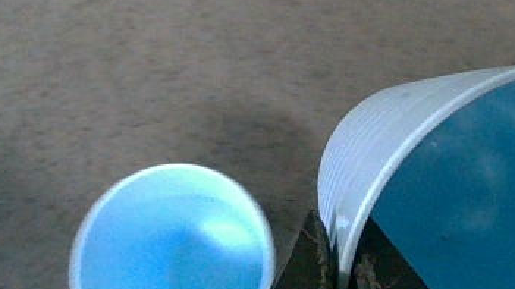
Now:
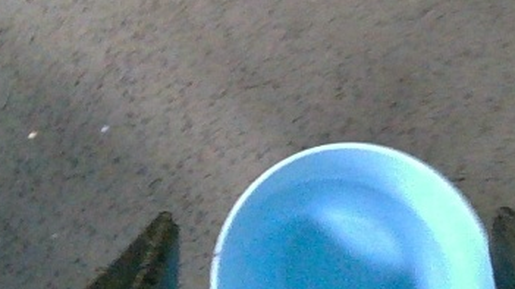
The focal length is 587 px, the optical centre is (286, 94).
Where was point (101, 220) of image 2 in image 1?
[20, 251]
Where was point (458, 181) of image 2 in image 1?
[312, 182]
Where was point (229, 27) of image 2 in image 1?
[118, 77]
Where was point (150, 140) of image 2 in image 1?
[57, 179]
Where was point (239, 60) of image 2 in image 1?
[128, 104]
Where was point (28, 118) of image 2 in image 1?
out of view
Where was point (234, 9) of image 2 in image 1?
[121, 62]
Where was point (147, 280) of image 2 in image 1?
on the gripper
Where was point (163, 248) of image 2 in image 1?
on the gripper
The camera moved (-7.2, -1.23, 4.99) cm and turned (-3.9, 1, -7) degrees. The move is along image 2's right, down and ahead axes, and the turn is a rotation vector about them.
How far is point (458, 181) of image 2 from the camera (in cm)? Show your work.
Match in image 1: (312, 182)
Lens distortion: small
With the camera's turn undone = (312, 182) rotated by (3.9, -1, 7) degrees = (293, 143)
Disparity in x = 293 - 458 = -165 px
Pixels from centre = 293 - 286 = 7 px
Depth = (focal length × move right - pixels from centre × move ahead) / disparity = (587 × (-7.2) - 7 × 4.99) / (-165) = (-4226.4 - 34.93) / (-165) = -4261.33 / (-165) = 25.8 cm
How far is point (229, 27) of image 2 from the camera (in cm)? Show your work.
Match in image 1: (118, 77)
Lens distortion: small
With the camera's turn undone = (118, 77) rotated by (3.9, -1, 7) degrees = (112, 16)
Disparity in x = 112 - 229 = -117 px
Pixels from centre = 112 - 286 = -174 px
Depth = (focal length × move right - pixels from centre × move ahead) / disparity = (587 × (-7.2) - (-174) × 4.99) / (-117) = (-4226.4 - (-868.26)) / (-117) = -3358.14 / (-117) = 28.7 cm
